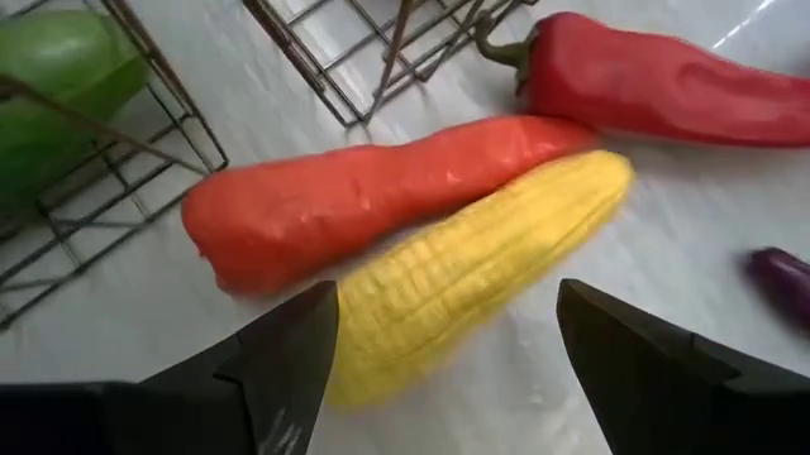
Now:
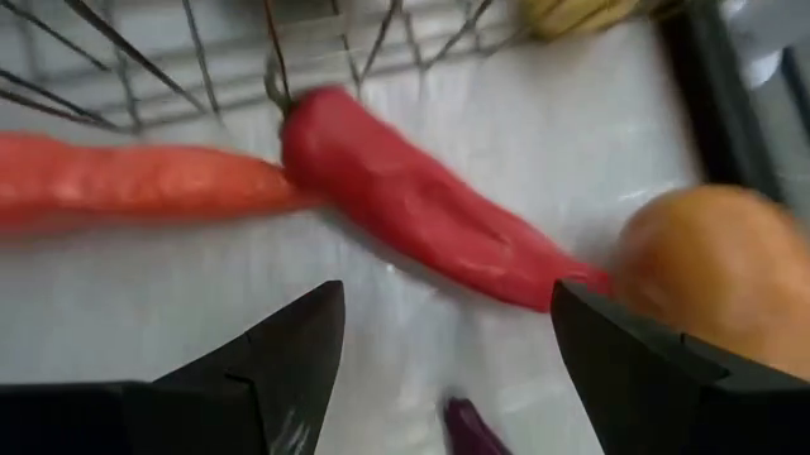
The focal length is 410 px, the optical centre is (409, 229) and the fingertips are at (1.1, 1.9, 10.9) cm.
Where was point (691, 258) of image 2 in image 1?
out of view
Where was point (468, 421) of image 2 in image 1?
[785, 265]
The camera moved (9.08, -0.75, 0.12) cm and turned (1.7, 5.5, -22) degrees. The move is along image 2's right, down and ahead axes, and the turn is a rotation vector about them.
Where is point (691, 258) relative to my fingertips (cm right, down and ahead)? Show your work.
Same point in image 1: out of view, so can't triangulate
Estimated depth ≈ 13.9 cm
Right of the camera = (x − centre x) × depth ÷ focal length = (691 − 409) × 13.9 ÷ 410 = 9.6 cm
Down from the camera = (y − centre y) × depth ÷ focal length = (258 − 229) × 13.9 ÷ 410 = 1.0 cm
Offset = (right, down, depth) − fingertips = (9.6, 1.0, 13.9) − (1.1, 1.9, 10.9) = (8.5, -0.9, 3.0) cm
Would the fingertips close on that exact spot? no
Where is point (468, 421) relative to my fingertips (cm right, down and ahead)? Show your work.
Same point in image 1: (785, 265)
Lens distortion: small
Corrected for the turn = (785, 265) rotated by (-1.7, -5.5, 22) degrees = (682, 396)
Disparity in x = 682 − 468 = 214 px
Pixels from centre = 682 − 409 = 273 px
Depth = (focal length × move right − pixels from centre × move ahead) ÷ disparity = (410 × 9.08 − 273 × 0.12) ÷ 214 = (3722.8 − 32.76) ÷ 214 = 3690.04 ÷ 214 = 17.2 cm
Right of the camera = (x − centre x) × depth ÷ focal length = (468 − 409) × 17.2 ÷ 410 = 2.5 cm
Down from the camera = (y − centre y) × depth ÷ focal length = (421 − 229) × 17.2 ÷ 410 = 8.1 cm
Offset = (right, down, depth) − fingertips = (2.5, 8.1, 17.2) − (1.1, 1.9, 10.9) = (1.4, 6.2, 6.3) cm
Would the fingertips close on that exact spot? no
